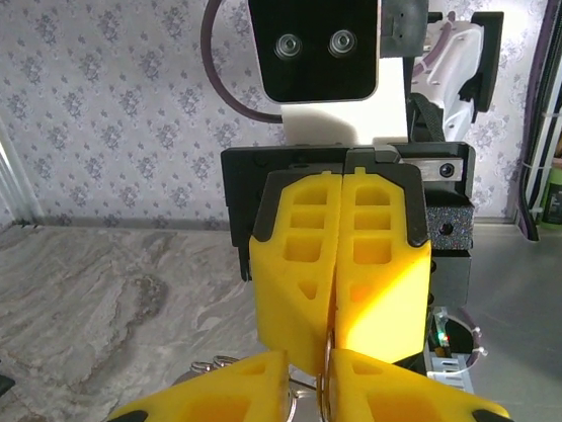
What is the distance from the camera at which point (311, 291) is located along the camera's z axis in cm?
9.8

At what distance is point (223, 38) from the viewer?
66.7 centimetres

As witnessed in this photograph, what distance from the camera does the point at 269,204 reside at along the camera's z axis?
125mm

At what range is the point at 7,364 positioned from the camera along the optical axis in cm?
51.6

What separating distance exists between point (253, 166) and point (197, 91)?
1.992ft

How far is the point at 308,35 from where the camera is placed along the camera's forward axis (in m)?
0.13

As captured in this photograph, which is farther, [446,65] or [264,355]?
[446,65]

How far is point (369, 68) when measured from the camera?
13.4 cm

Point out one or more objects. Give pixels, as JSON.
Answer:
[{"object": "thin silver keyring", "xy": [325, 390]}]

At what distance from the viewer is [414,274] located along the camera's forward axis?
9.9cm

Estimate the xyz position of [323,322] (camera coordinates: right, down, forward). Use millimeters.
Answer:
(10, 25, 90)

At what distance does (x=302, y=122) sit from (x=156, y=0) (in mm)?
616

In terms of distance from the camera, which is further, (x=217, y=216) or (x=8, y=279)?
(x=217, y=216)

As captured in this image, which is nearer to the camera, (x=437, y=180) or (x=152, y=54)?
(x=437, y=180)

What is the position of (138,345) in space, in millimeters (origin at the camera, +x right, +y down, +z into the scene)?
(-188, 177, 526)

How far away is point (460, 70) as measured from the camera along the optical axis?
0.39m

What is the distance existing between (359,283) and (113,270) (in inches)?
25.88

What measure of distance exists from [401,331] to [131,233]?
75.2 cm
